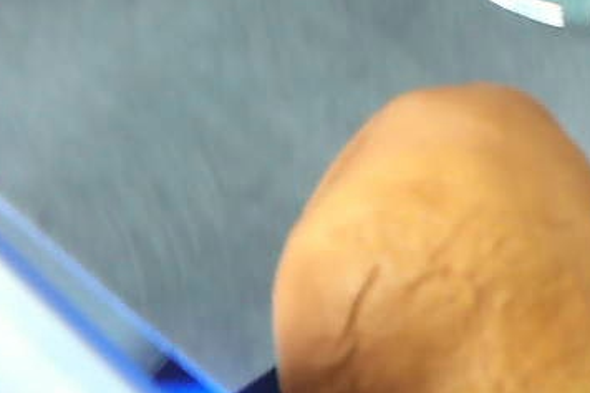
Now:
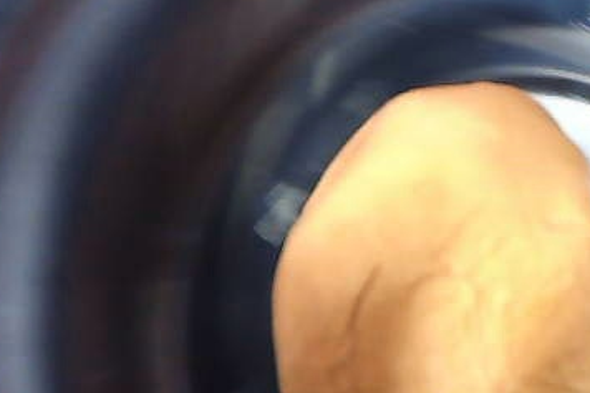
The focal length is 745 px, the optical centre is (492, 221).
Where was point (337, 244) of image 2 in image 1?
moved
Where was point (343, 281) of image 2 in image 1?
moved
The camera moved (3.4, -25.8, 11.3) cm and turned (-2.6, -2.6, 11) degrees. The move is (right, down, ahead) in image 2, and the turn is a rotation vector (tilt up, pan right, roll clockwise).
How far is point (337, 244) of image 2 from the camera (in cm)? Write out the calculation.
Match in image 1: it moved, so can't triangulate
Estimated depth ≈ 9.1 cm
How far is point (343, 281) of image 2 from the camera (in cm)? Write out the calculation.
Match in image 1: it moved, so can't triangulate
Estimated depth ≈ 9.1 cm
